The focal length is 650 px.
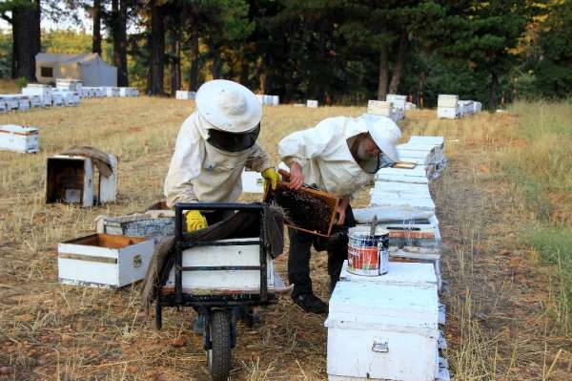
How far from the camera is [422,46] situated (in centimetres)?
3212

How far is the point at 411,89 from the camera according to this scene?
45.8m

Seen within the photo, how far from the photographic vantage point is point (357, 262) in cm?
416

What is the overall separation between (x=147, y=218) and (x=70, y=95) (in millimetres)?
19346

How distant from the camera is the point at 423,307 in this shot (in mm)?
3607

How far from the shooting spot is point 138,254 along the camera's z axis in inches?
216

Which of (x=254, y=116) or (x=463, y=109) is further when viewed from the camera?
(x=463, y=109)

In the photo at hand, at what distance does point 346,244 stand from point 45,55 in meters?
38.6

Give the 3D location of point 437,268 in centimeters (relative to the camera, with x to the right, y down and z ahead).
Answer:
(117, 60, 504)

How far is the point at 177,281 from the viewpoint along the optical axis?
3676mm

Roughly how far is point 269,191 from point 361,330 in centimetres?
155

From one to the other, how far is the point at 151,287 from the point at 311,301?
5.19ft

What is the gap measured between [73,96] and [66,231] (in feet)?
60.4

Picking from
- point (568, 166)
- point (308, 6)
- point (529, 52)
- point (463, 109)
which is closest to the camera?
point (568, 166)

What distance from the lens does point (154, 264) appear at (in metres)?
3.72

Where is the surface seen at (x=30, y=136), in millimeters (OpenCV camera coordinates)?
(-4785, -1020, 12234)

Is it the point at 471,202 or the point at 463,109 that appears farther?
the point at 463,109

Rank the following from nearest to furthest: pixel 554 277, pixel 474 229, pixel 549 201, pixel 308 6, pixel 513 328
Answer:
pixel 513 328, pixel 554 277, pixel 474 229, pixel 549 201, pixel 308 6

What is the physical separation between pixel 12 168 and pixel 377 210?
23.4ft

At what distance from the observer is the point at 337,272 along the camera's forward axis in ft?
17.3

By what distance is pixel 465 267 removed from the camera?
605 centimetres

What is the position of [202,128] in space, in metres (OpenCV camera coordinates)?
(-0.53, -0.40, 4.18)
